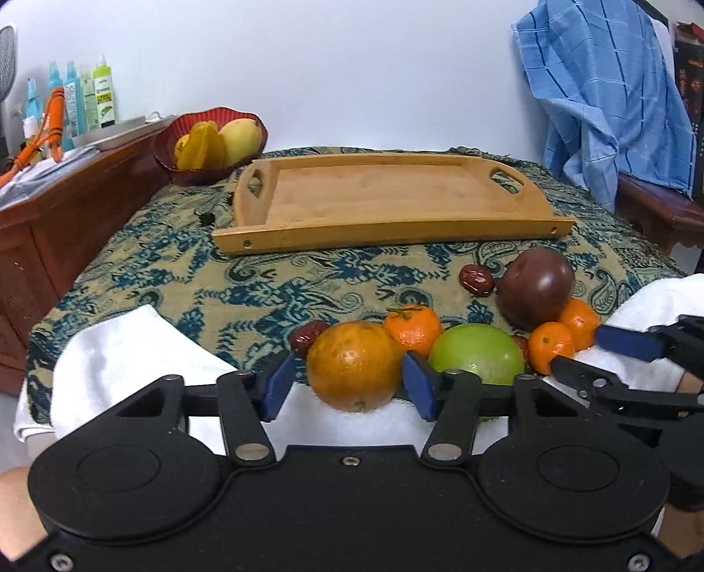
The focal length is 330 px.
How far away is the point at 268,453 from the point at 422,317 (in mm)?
156

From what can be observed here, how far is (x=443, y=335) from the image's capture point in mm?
177

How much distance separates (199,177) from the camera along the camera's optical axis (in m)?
0.493

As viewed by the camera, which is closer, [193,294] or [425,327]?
[425,327]

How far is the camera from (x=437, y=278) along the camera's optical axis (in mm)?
273

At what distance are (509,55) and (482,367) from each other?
88.0 cm

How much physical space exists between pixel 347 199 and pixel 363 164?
0.150 meters

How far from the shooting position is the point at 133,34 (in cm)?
51.8

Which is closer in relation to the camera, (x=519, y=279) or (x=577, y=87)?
(x=519, y=279)

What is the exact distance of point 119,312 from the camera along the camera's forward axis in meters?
0.238

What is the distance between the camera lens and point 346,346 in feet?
0.517

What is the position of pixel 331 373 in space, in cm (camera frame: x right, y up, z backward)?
(-0.9, -4.7, -15.5)

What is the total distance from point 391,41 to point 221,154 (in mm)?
492

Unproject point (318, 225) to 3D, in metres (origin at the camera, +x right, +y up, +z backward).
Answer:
(-0.028, 0.045, -0.284)

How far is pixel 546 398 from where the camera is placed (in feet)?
0.261

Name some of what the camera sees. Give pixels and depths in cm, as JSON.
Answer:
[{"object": "worktop", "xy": [176, 273], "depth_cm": 27.9}, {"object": "wooden tray", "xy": [387, 229], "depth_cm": 29.5}, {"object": "dark purple fruit", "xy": [537, 291], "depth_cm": 20.4}, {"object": "green apple", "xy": [478, 352], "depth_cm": 15.8}, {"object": "orange", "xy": [352, 361], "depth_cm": 15.4}, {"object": "white towel", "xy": [132, 352], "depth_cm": 19.1}]

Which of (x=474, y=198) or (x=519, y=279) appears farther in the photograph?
(x=474, y=198)

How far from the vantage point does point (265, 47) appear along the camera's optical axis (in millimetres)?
613
